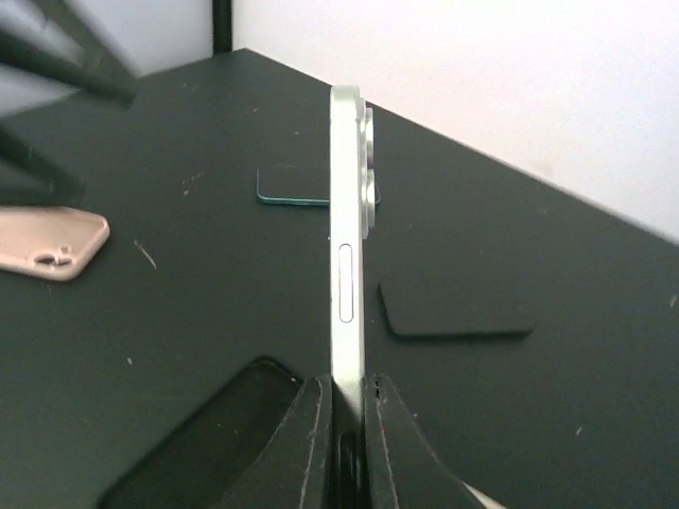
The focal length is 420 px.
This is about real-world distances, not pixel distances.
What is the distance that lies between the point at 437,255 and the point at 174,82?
508 millimetres

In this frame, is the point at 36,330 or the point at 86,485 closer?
the point at 86,485

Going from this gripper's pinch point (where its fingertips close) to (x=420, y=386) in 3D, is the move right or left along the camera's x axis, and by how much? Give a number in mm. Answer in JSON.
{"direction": "right", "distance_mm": 68}

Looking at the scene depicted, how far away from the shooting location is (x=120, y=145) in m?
0.515

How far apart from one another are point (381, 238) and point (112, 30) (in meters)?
0.543

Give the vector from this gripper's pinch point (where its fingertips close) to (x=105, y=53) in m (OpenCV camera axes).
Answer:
(-0.092, -0.112, 0.063)

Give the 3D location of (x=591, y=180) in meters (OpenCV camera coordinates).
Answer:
(0.376, -0.110, 0.604)

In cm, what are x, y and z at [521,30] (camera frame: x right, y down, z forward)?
(25.3, -30.7, 55.8)

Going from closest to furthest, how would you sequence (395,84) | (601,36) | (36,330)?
(36,330)
(601,36)
(395,84)

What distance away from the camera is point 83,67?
150 millimetres

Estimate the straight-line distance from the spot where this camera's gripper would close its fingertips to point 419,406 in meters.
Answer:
0.260

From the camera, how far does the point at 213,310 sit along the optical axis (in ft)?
1.195

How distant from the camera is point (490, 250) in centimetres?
49.1

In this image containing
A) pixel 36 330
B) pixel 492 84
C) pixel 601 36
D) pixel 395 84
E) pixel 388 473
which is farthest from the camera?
pixel 395 84

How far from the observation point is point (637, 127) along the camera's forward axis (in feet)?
1.772

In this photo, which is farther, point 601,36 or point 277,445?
point 601,36

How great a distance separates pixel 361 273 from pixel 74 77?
0.134 m

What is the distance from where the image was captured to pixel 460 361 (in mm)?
369

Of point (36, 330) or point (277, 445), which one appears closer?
point (277, 445)

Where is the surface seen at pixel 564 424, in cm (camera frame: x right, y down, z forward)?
(19.1, 14.0, 34.2)

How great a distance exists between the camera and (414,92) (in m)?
0.690

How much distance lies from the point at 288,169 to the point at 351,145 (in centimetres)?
44.6

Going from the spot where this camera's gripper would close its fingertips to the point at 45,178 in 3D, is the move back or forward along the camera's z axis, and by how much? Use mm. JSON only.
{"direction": "forward", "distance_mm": 122}

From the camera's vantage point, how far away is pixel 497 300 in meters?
0.425

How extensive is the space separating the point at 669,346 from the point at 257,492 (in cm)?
52.5

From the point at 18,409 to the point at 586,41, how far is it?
2.297ft

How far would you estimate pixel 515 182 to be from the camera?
620 mm
